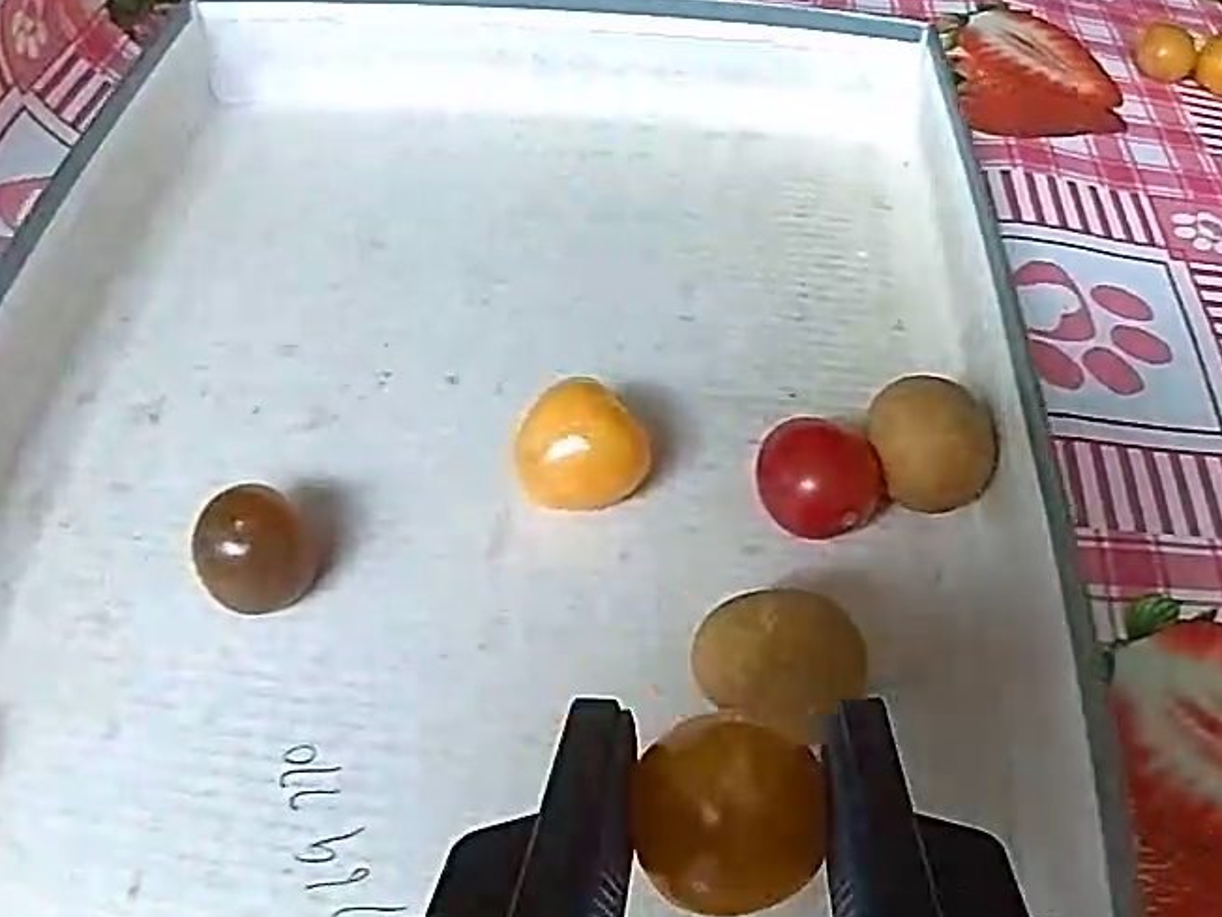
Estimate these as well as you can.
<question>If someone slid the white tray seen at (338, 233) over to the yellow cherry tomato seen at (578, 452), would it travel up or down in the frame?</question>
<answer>Down</answer>
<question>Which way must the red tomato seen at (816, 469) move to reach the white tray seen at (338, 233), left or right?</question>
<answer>Left</answer>
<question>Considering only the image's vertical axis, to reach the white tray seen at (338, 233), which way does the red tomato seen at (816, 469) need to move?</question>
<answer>Up</answer>
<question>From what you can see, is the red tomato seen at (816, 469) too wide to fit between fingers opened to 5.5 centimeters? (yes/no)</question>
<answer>No</answer>
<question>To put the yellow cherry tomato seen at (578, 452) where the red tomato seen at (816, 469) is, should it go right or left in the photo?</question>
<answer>Right</answer>
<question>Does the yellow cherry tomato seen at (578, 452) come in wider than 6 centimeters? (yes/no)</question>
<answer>No</answer>
